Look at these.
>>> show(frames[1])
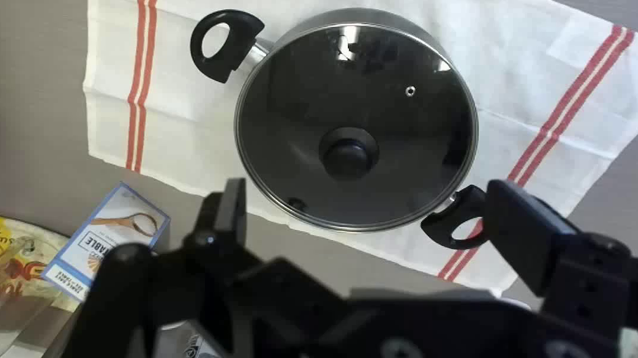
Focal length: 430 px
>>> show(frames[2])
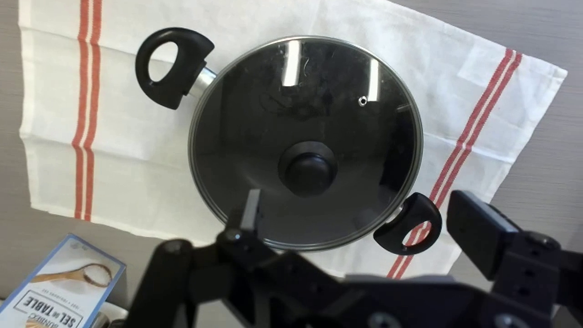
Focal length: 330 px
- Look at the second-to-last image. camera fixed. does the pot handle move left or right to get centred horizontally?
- Right
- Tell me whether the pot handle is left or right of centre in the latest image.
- Right
